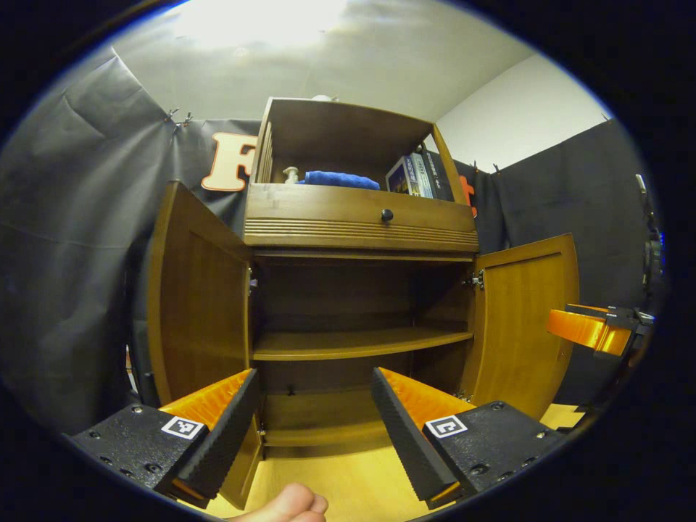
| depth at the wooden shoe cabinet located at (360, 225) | 17.6 inches |
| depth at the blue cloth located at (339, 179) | 19.2 inches |
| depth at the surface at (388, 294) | 31.9 inches |
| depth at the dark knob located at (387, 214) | 17.7 inches |
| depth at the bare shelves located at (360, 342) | 20.0 inches |
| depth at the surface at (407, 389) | 4.3 inches |
